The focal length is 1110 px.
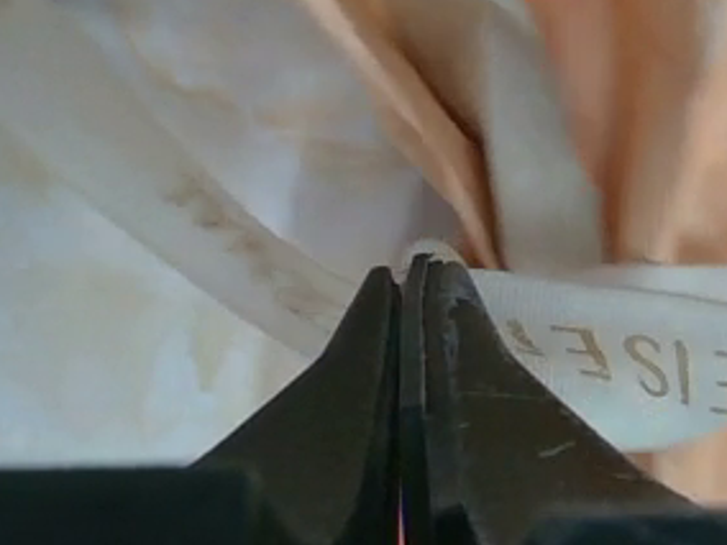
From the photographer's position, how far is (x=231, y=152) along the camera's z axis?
0.221 metres

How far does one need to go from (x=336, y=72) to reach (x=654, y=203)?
3.23 inches

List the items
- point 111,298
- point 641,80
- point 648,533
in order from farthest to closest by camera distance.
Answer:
point 111,298 > point 641,80 > point 648,533

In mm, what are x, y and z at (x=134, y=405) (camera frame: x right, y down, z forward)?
(-46, 26, 232)

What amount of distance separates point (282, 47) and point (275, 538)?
18.7cm

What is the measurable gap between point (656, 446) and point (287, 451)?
90 mm

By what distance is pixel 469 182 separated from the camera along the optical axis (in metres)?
0.177

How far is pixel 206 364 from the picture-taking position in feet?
0.764

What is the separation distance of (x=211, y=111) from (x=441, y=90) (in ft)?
0.187

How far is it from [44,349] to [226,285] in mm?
38

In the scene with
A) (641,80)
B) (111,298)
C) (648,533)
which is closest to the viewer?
(648,533)

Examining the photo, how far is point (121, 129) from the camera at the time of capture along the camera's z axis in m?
0.212

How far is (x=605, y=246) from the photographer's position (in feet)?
0.571

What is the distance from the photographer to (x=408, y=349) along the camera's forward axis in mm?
112

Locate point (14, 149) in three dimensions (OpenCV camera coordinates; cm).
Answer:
(-6.6, -2.4, 21.1)

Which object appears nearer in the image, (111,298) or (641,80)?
(641,80)

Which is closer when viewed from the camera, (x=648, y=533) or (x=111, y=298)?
(x=648, y=533)

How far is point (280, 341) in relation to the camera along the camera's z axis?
23.5 centimetres

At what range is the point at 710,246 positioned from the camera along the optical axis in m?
0.167

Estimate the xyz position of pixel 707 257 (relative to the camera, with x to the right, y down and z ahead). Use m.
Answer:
(0.053, -0.002, 0.168)

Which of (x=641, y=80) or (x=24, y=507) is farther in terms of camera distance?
(x=641, y=80)

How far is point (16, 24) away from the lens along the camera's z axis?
0.203 m

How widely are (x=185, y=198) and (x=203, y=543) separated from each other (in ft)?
0.613
